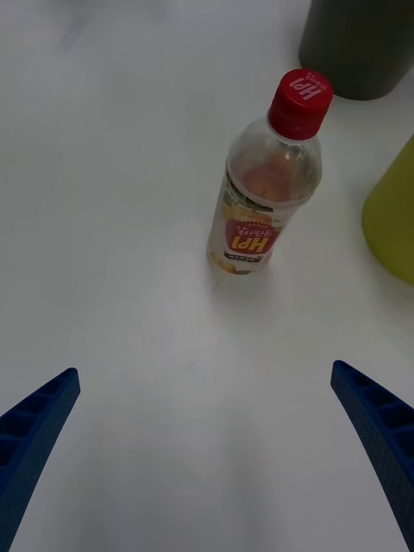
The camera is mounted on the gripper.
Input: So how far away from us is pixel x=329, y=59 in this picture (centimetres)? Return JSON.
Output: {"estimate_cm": 44.0}
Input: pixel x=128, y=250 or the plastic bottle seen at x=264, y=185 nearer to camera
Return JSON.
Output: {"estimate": "plastic bottle seen at x=264, y=185"}
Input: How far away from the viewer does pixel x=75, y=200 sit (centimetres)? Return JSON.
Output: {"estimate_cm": 35.5}
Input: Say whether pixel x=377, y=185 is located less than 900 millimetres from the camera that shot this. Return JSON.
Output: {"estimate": true}
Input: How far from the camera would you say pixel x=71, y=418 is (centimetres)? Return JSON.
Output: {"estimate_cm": 28.2}
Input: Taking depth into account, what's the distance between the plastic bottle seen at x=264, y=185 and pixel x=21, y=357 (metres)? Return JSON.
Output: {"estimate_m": 0.246}
